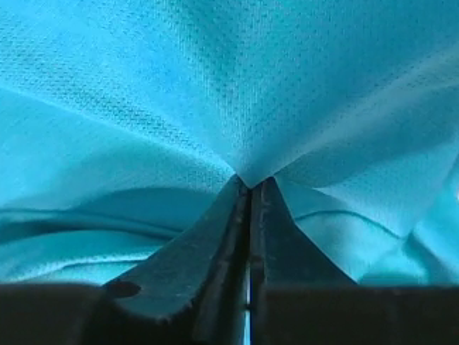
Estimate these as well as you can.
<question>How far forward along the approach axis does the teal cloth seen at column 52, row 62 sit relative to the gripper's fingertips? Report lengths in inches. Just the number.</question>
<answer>0.8</answer>
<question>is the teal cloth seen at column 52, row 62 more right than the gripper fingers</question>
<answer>No.</answer>
